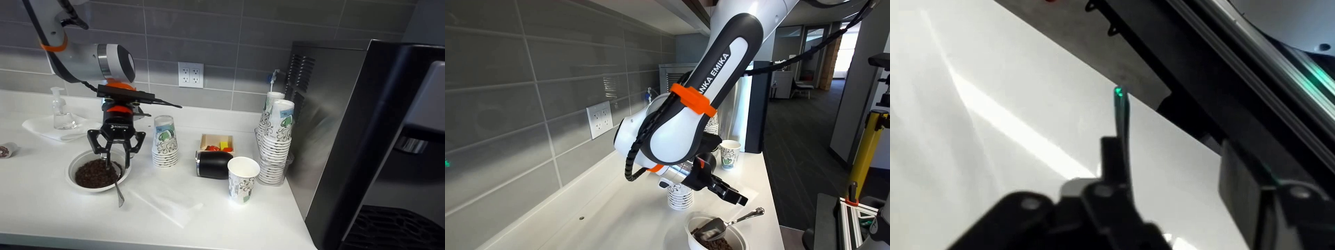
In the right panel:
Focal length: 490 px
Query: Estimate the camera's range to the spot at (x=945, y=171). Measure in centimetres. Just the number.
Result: 26
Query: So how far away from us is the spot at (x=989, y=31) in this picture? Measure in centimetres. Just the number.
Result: 32
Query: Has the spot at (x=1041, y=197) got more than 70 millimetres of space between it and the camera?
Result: yes
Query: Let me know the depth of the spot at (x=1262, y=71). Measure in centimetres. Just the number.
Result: 42
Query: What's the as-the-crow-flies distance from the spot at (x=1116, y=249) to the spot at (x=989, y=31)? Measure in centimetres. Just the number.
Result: 26
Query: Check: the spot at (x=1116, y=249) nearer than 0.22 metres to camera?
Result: yes
